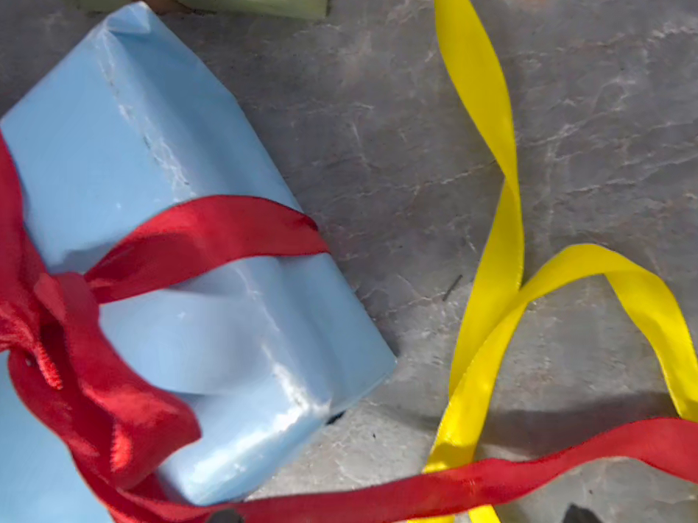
### Find how much deeper pixel 246,84 is than pixel 497,279 in this image.
3.5 cm.

### How much further away from here is pixel 646,246 than pixel 38,251?
2.9 cm.

### does the loose yellow ribbon located at 497,253 sit further than 40 cm away from the lens
Write 1 for yes and 0 for no.
0

### Can you measure pixel 646,246 to the loose yellow ribbon located at 497,253?
5.7 cm.

### Does pixel 395,306 sit beyond the 10 cm mark from the camera? Write 1 for yes and 0 for no.
1

